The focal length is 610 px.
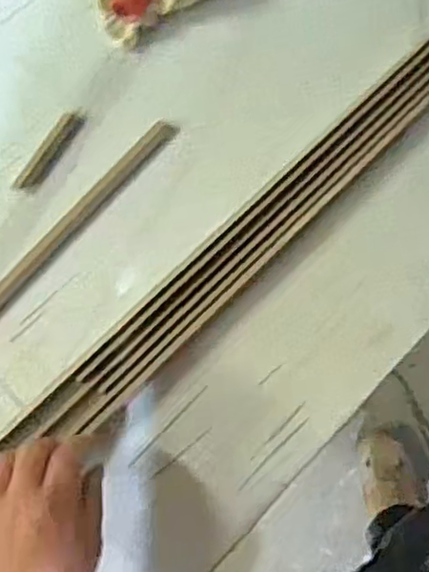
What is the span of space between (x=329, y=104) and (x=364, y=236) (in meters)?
0.150

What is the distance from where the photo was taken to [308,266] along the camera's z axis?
0.574m

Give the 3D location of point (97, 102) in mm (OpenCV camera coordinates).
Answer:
(-124, -196, 647)

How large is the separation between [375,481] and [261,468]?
79.7cm

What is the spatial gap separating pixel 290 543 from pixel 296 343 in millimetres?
855

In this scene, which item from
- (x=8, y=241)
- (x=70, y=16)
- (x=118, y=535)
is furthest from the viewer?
(x=70, y=16)

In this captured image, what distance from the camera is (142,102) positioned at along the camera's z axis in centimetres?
64.4

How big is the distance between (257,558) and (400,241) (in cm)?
90.4

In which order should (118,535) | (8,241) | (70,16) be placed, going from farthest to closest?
(70,16) → (8,241) → (118,535)

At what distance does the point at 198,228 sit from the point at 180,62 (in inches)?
7.56

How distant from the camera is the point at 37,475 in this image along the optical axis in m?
0.458

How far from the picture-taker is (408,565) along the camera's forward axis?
861mm

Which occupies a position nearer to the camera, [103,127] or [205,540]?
[205,540]

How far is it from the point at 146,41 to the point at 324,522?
1035 millimetres

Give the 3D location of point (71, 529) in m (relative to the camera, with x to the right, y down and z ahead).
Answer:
(-0.097, 0.164, 0.445)

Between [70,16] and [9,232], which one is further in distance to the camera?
[70,16]

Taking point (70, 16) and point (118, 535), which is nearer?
point (118, 535)

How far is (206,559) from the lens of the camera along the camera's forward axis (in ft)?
1.744

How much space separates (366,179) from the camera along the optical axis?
1.930 ft

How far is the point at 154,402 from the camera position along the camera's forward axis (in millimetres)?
559

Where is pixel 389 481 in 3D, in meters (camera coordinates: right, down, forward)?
(0.354, 0.392, 1.261)

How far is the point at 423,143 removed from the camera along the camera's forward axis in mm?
605

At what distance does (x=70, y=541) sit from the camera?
0.441 meters
